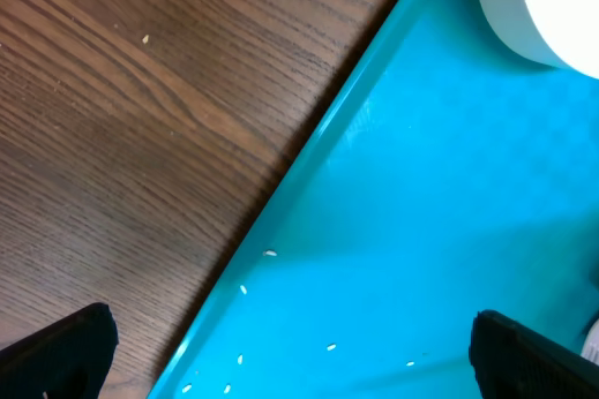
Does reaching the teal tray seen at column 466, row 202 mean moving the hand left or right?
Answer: Right.
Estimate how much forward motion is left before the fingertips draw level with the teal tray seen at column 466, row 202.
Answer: Roughly 119 millimetres.
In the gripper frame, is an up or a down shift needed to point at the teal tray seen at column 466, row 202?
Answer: Down.
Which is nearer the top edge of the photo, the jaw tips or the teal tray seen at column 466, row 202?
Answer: The teal tray seen at column 466, row 202.
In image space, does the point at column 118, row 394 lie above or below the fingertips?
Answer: Below.
